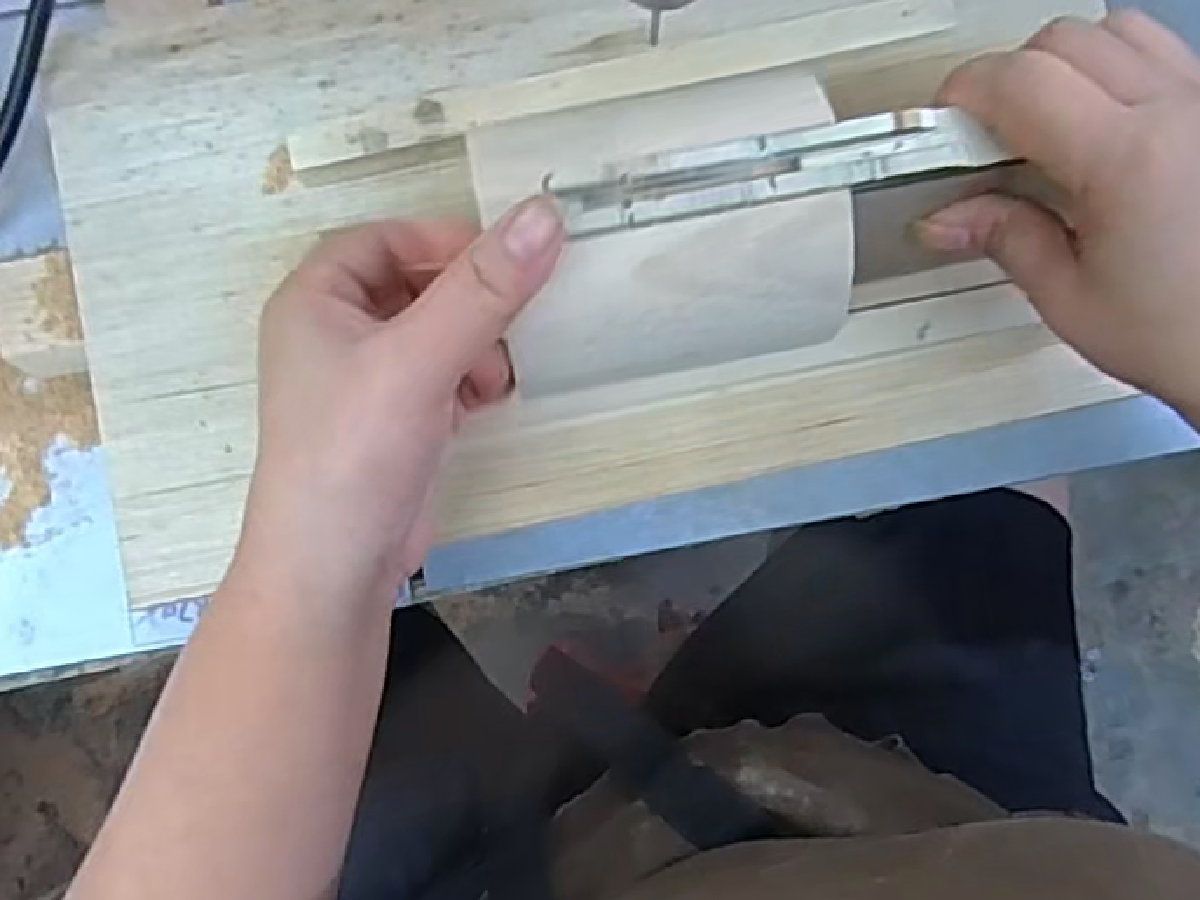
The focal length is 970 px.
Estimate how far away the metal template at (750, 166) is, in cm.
26.2
